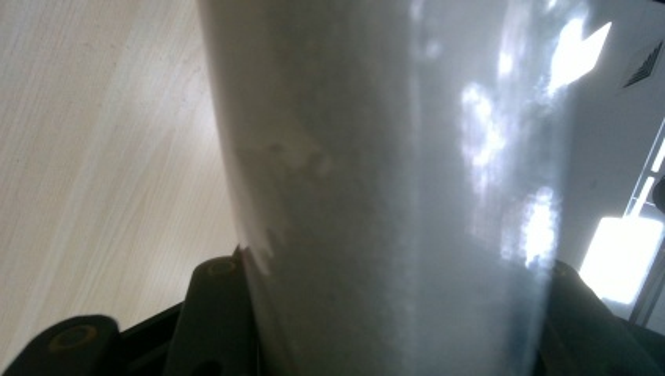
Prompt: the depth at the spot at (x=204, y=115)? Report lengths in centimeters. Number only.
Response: 28.1

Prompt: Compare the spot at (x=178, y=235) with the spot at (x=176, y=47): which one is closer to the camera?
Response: spot at (x=176, y=47)

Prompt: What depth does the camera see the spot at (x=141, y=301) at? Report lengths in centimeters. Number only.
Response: 29.6

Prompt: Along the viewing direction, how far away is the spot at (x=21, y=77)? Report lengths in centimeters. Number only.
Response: 14.3

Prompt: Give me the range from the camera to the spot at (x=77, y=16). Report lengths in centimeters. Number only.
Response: 15.5

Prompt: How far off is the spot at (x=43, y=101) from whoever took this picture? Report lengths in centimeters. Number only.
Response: 15.4

